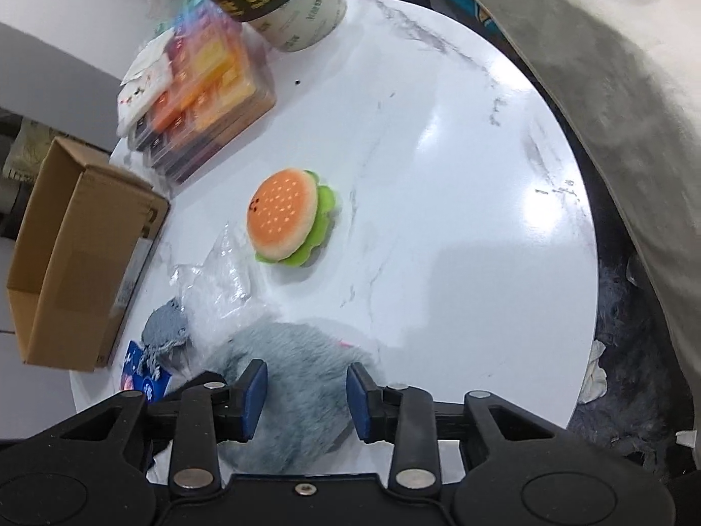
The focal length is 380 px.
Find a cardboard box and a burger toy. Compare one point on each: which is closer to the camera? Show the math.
Cardboard box: pixel (93, 219), depth ~ 28.2 cm
Burger toy: pixel (288, 212), depth ~ 22.3 cm
Compare the depths: 22.3 < 28.2
Closer to the camera: burger toy
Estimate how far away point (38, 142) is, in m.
0.89
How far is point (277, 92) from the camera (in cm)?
29.6
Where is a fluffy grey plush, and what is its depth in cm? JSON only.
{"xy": [304, 416], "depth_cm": 13.2}
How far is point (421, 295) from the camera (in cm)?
20.3
